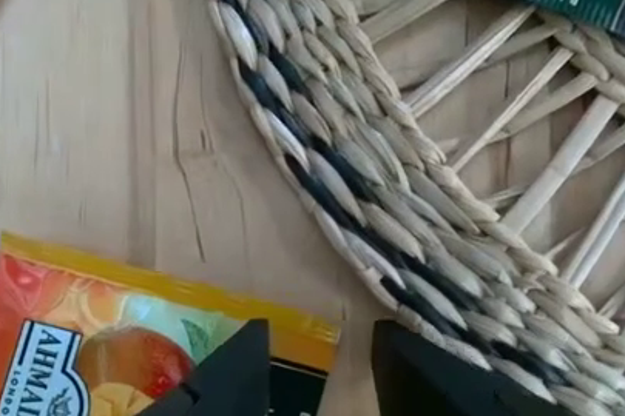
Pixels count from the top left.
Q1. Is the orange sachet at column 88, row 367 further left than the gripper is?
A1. Yes

